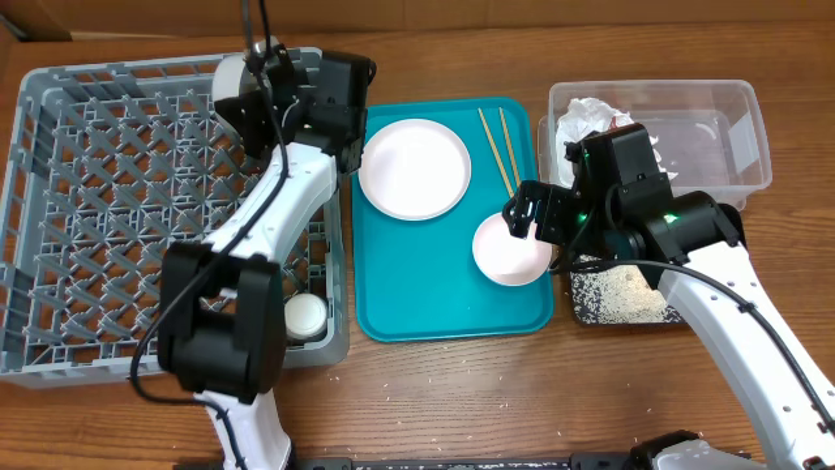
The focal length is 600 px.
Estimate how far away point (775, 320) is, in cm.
45.3
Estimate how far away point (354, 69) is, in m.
0.674
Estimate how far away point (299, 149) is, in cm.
61.1
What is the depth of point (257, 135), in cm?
71.5
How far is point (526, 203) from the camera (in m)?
0.679
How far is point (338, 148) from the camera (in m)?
0.625
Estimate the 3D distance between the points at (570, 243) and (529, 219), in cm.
5.4
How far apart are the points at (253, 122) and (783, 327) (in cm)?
57.4
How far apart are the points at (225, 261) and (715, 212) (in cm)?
41.5
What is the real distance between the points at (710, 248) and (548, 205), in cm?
20.4
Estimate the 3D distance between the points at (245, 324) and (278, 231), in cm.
8.9
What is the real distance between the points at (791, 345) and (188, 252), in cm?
47.0
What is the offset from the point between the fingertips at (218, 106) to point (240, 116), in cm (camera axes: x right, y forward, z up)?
2.9, -0.1, -1.4
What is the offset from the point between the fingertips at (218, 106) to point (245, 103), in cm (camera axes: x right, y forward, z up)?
5.0, -4.9, -0.7
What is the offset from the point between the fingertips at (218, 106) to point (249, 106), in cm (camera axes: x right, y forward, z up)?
5.6, -5.3, -1.2
